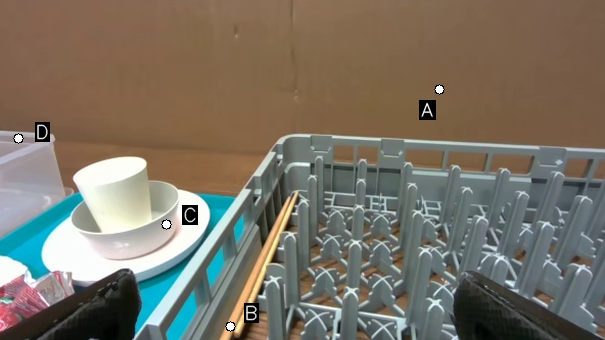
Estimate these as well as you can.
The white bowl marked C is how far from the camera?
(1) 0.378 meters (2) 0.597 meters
1

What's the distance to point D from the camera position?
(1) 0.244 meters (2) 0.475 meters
2

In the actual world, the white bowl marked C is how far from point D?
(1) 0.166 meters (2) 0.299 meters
2

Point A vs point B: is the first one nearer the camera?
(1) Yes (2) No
2

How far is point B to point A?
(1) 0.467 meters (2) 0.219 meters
1

